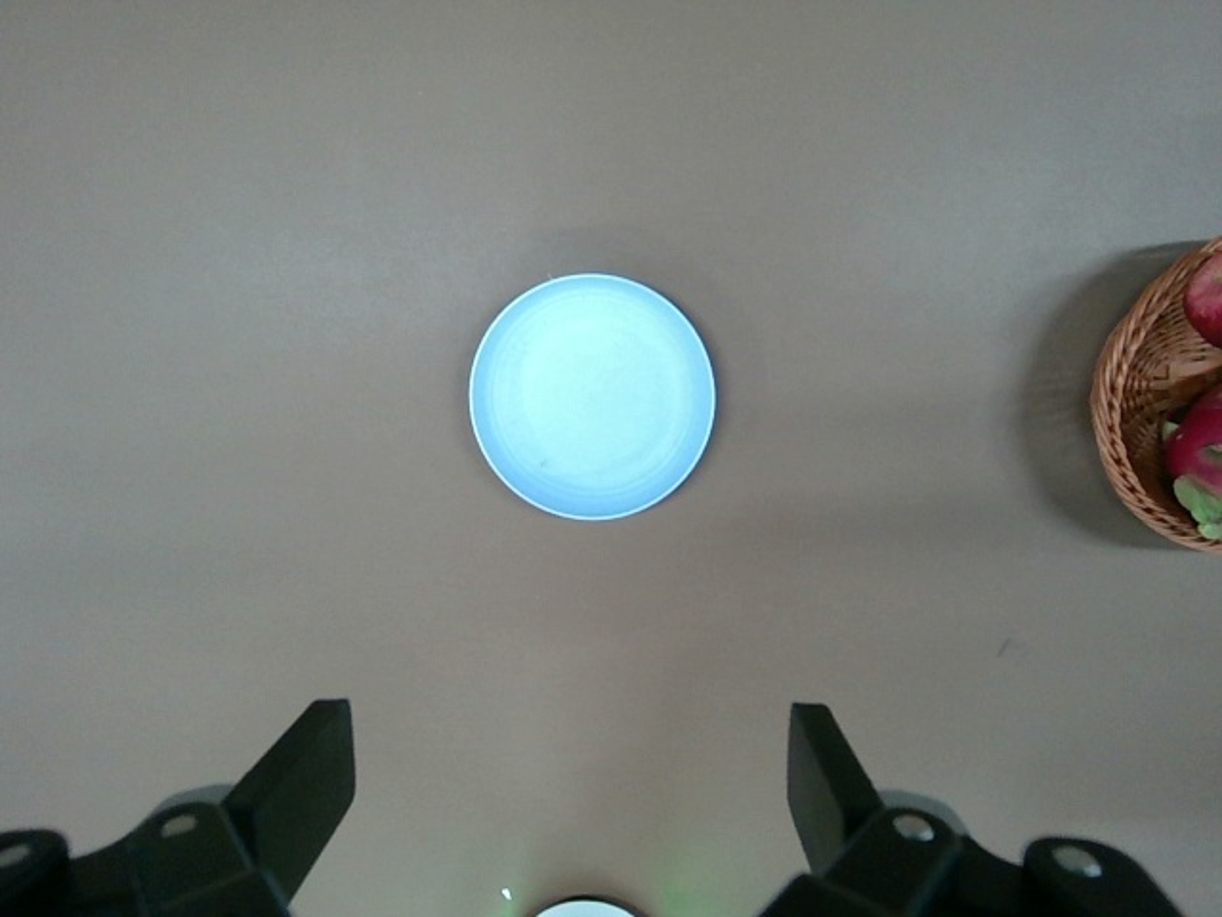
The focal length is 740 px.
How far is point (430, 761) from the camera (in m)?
0.683
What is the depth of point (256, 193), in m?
0.597
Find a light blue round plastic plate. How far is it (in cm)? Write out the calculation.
Pixel: (592, 398)
Edges: (468, 397), (716, 397)
Size in pixels = 716 - 468 = 248 px
Physical size: about 19.9 cm
Depth = focal length * physical size / size in pixels = 740 * 19.9 / 248 = 59.4 cm
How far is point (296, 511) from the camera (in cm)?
64.4
